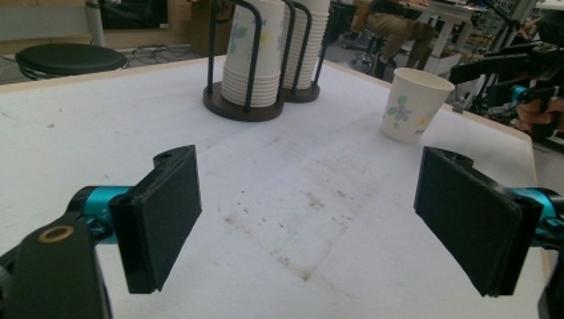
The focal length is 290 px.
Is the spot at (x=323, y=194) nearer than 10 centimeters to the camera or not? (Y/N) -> N
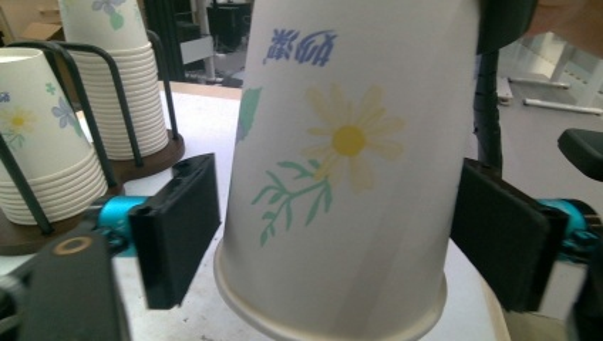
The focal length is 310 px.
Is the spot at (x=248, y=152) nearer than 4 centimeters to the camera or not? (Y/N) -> N
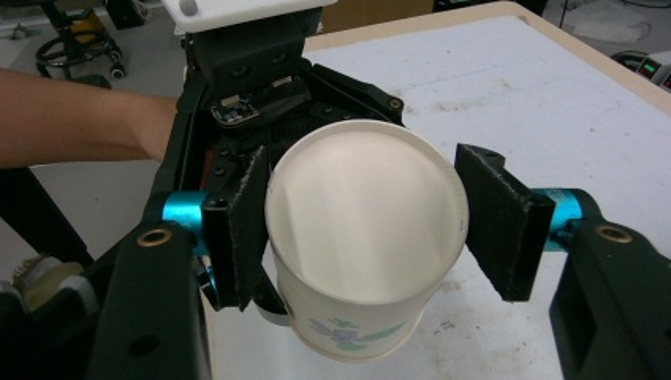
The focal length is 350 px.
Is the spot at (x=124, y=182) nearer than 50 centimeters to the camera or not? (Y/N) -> N
